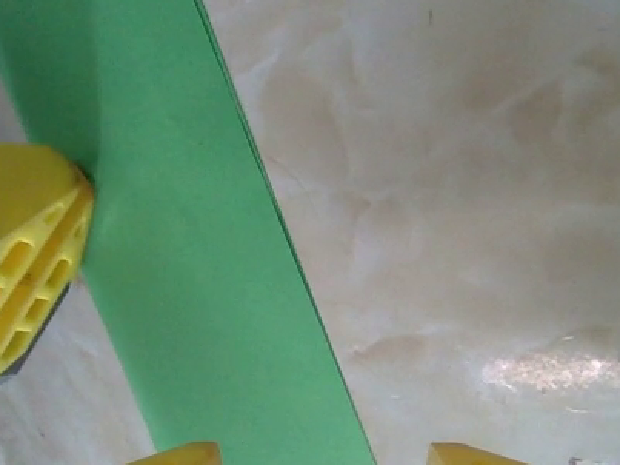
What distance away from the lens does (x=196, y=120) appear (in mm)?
146

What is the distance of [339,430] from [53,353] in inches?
6.19

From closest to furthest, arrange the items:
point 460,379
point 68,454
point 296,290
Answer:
point 460,379 < point 296,290 < point 68,454

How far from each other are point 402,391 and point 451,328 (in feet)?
0.076

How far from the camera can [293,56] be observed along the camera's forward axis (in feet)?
0.398

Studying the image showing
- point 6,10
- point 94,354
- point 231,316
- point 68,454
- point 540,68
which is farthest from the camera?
point 68,454

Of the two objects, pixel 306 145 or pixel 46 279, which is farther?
pixel 46 279

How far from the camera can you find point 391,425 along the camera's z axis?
0.457ft

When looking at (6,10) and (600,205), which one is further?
(6,10)

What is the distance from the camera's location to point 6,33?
0.190 meters

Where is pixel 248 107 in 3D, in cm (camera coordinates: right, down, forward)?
(-1.3, -2.8, 13.4)

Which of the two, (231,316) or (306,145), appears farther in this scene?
(231,316)

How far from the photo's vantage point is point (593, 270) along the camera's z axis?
0.096 m

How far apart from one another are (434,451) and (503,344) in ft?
0.107

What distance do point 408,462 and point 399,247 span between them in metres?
0.055

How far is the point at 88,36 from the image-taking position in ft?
0.535

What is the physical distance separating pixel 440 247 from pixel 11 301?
0.406 ft

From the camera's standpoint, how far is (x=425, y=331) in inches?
4.86

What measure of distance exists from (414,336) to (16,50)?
0.152 metres

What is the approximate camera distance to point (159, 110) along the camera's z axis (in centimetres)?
15.4

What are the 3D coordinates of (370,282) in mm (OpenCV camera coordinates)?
(13, 11, 128)

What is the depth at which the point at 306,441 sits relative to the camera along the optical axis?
16.3 cm

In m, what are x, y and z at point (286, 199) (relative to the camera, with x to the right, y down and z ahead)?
(-0.005, -0.007, 0.136)
